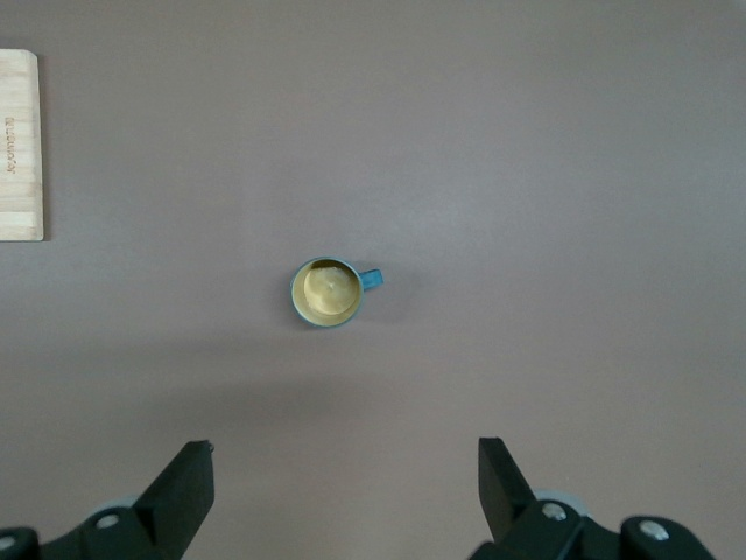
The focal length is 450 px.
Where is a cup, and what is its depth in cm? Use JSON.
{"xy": [328, 288], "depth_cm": 59.4}
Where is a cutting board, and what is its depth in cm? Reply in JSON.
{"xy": [21, 209], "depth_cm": 57.4}
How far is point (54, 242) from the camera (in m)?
0.588
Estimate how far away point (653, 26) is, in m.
0.603
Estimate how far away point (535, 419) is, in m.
0.621
